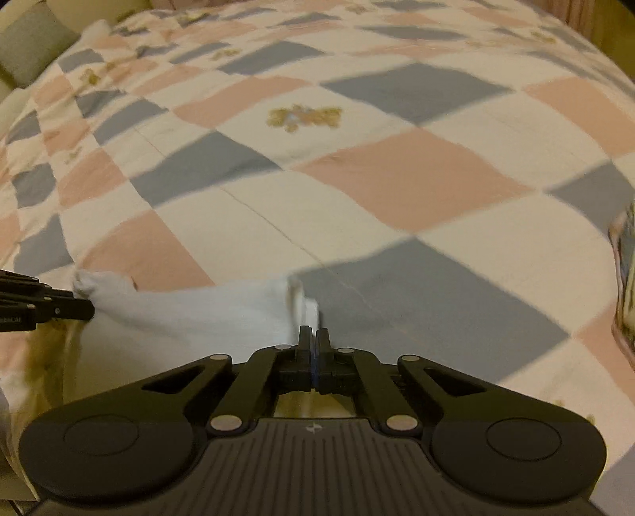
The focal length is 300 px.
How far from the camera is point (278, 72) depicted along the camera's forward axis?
34.1 cm

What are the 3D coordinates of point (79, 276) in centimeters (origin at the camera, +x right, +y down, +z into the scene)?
(-21.0, 0.6, 19.8)

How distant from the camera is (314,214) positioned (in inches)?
8.70

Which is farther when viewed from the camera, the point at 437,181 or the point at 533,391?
the point at 437,181

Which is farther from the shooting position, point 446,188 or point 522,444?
point 446,188

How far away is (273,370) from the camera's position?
0.281 feet

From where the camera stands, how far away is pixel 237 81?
35.1 centimetres

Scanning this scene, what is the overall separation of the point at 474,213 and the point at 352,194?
99 millimetres

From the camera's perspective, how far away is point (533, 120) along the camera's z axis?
0.218 metres

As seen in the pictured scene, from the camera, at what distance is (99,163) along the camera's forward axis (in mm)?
342

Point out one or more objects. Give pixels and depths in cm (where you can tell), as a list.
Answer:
- grey cushion (32, 44)
- cloth (191, 314): 15.9 cm

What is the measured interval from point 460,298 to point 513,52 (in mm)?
406

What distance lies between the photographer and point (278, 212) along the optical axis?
227 millimetres

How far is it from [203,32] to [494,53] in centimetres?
72.2

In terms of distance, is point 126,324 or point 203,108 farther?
point 203,108

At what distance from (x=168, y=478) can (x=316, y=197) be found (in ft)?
0.708

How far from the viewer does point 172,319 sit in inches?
6.30

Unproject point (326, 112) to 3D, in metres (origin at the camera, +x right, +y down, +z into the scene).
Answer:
(0.009, -0.165, 0.278)
